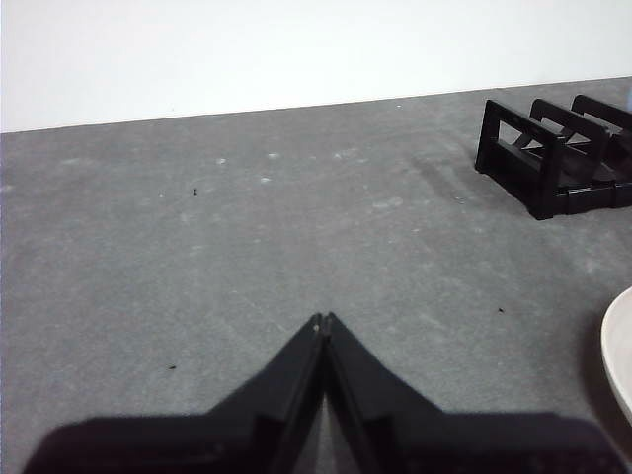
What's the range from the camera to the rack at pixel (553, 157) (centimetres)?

38

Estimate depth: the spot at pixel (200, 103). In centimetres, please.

71

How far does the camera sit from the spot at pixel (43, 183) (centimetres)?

52

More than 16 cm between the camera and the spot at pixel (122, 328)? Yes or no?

Yes

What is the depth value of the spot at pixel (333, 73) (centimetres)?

72

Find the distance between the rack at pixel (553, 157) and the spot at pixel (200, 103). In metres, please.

0.53

